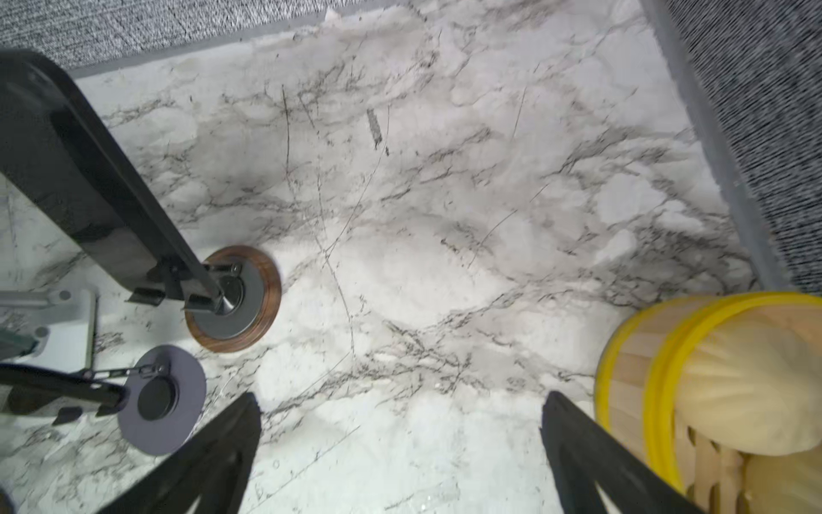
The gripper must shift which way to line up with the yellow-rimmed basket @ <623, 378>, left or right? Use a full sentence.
To center on the yellow-rimmed basket @ <623, 378>, the arm must translate right.
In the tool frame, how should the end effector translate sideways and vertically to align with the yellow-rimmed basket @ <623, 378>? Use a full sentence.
To center the yellow-rimmed basket @ <623, 378> on the tool axis, the gripper moves 15.2 cm to the right and 7.4 cm down.
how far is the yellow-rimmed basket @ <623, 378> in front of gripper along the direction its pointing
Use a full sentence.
In the gripper's forward direction, the gap from the tips to the yellow-rimmed basket @ <623, 378> measures 7.9 cm.
